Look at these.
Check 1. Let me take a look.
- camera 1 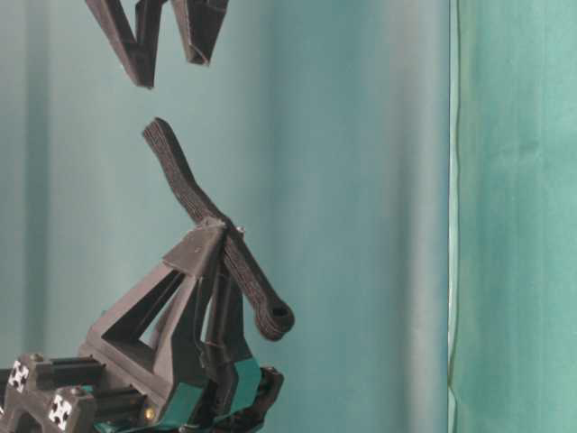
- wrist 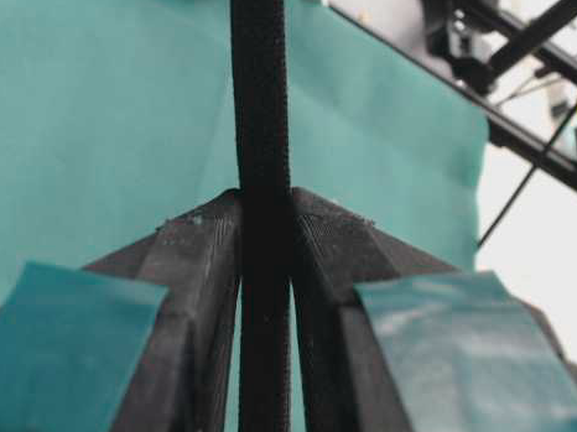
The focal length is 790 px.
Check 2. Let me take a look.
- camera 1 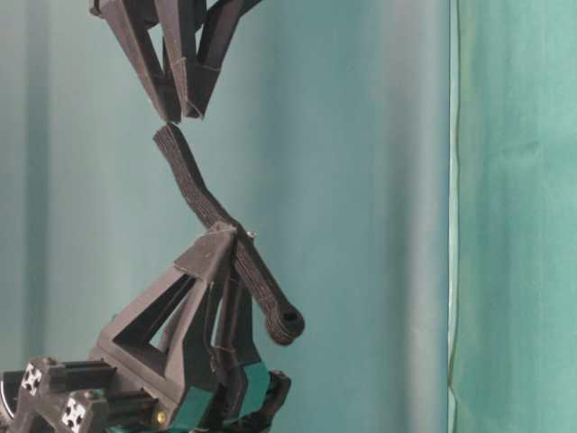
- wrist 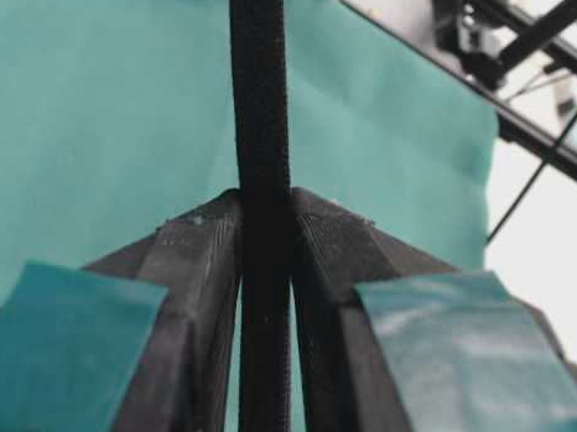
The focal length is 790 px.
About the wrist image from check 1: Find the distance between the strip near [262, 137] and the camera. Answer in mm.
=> 149 mm
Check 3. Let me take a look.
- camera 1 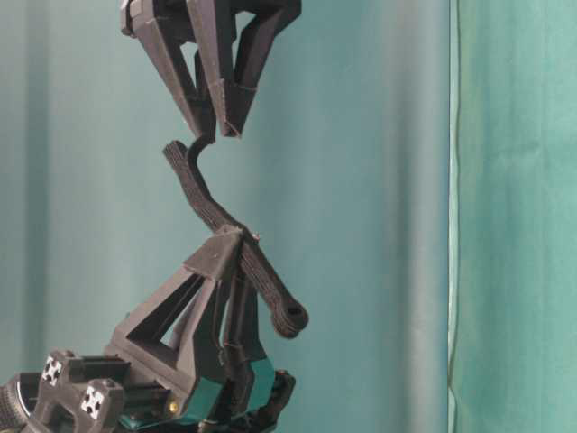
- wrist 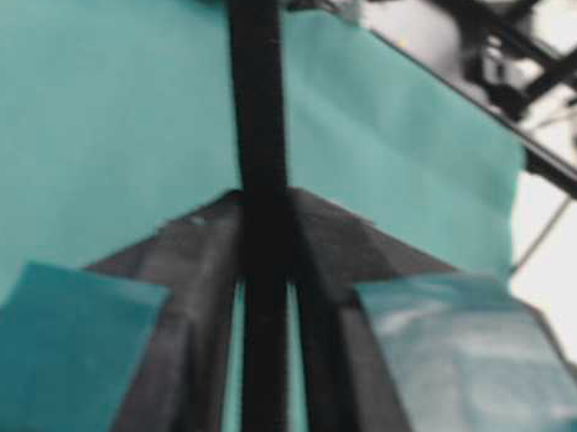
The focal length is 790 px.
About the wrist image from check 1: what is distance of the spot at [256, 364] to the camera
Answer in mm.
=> 158 mm
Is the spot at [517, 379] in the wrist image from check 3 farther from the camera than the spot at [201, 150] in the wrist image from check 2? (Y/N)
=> N
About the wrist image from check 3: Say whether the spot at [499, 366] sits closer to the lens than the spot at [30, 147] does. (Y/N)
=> Y
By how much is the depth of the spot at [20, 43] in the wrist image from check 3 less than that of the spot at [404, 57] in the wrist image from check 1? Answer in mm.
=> 339 mm
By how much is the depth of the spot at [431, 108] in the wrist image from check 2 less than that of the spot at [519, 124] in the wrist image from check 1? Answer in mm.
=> 124 mm
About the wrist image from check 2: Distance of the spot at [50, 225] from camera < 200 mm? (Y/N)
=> N
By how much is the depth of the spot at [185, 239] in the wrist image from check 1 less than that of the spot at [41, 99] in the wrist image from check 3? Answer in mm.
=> 334 mm
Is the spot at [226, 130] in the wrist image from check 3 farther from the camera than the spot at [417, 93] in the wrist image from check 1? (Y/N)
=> N
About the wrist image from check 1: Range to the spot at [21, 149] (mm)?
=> 429 mm
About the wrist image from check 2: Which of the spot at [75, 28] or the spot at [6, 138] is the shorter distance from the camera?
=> the spot at [6, 138]
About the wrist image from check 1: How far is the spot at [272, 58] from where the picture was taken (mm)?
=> 145 mm
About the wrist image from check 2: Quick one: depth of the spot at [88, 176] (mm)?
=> 440 mm
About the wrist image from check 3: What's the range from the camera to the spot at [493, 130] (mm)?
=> 773 mm
